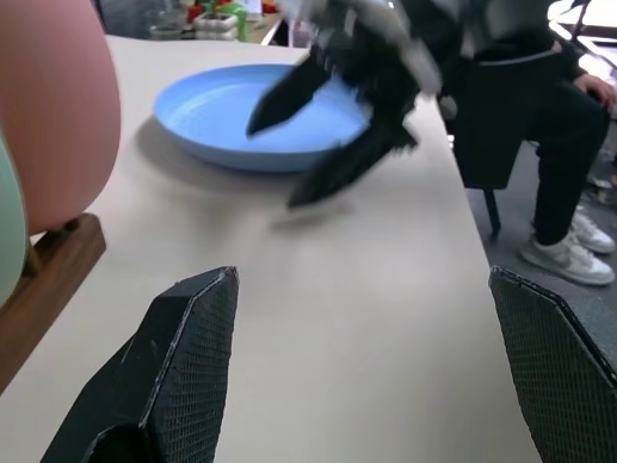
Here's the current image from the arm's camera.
Say which is more distant from the camera: the blue plate at (226, 119) or the spot at pixel (179, 192).
The blue plate at (226, 119).
How far back from the lens is the spot at pixel (426, 32)? Round it. Say it as you would aloud.
Twenty-eight centimetres.
What's the z-distance of the spot at pixel (333, 37) from the camera? Round it. Say it as you would aloud.
Twenty-seven centimetres.
When you look at this photo, can you tell me which of the two, the spot at pixel (361, 156) or the spot at pixel (37, 283), is positioned farther away from the camera that took it?
The spot at pixel (361, 156).
I need to know: is the spot at pixel (100, 266) over 50 centimetres from the camera?
No.
camera to the spot at pixel (247, 251) distance pls
Round it. Say it as you would aloud.
Twenty-eight centimetres.
